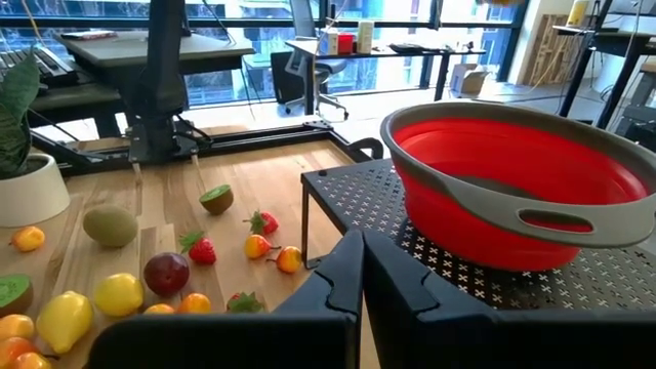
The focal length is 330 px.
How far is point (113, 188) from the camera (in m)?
0.582
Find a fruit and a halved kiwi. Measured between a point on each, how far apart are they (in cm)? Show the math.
Fruit: at (167, 267), depth ≈ 37.0 cm
Halved kiwi: at (217, 199), depth ≈ 50.7 cm
Difference in the image plane ≈ 7.0 cm
Depth difference = 50.7 - 37.0 = 13.7 cm
Distance = √(difference in the image plane² + depth difference²) = √(7.0² + 13.7²) = 15.4 cm
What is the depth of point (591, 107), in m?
3.719
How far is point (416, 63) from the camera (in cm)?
408.2
